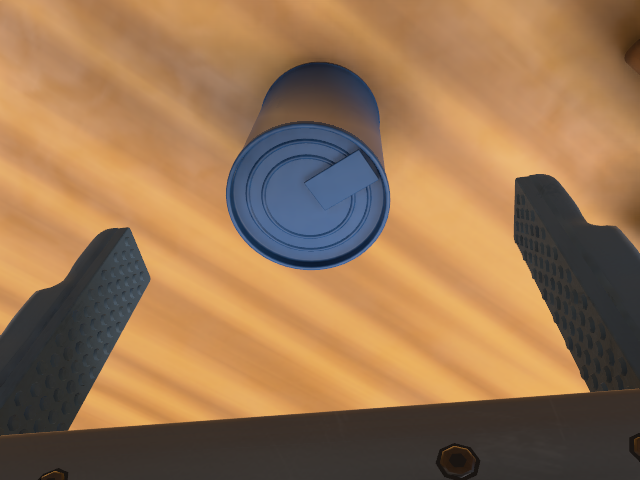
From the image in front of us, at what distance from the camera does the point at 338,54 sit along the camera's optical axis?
0.25 m

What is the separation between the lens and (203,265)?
0.32 m

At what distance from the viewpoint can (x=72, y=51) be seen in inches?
10.21

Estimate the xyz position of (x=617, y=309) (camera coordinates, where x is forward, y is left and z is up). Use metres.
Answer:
(0.093, -0.053, -0.012)

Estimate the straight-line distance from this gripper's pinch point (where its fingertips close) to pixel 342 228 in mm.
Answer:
52

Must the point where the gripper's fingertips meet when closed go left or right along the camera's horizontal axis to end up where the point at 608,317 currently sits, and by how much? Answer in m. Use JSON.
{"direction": "right", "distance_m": 0.051}

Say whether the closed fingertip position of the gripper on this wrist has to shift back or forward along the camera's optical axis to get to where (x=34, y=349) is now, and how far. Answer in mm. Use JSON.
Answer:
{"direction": "back", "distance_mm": 42}

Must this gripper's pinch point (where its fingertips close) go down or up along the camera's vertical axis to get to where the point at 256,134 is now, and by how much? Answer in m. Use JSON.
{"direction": "up", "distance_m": 0.036}

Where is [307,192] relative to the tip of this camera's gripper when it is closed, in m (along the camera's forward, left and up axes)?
(0.043, 0.004, 0.016)

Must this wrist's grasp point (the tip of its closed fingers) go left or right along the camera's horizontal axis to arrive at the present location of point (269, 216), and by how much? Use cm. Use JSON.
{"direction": "left", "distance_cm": 1.9}

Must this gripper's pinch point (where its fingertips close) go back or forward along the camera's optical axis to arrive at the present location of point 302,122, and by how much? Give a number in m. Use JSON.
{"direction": "forward", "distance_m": 0.026}

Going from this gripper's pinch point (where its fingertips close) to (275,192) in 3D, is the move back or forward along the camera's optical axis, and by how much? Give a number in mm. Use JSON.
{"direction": "forward", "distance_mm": 44}

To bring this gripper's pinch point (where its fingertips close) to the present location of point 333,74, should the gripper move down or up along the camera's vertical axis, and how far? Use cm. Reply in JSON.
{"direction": "up", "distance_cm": 7.4}

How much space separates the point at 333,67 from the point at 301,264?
0.334 ft

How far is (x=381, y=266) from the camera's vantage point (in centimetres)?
31.8

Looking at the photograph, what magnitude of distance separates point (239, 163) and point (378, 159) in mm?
51

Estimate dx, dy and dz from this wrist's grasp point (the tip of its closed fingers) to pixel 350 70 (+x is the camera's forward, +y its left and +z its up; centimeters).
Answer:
(10.1, -1.5, 8.0)

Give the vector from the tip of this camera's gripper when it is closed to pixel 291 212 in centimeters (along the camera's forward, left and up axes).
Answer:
(4.8, 1.1, 0.8)

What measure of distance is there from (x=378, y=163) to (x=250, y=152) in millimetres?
46

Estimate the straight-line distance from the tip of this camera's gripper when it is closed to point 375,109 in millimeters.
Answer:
118
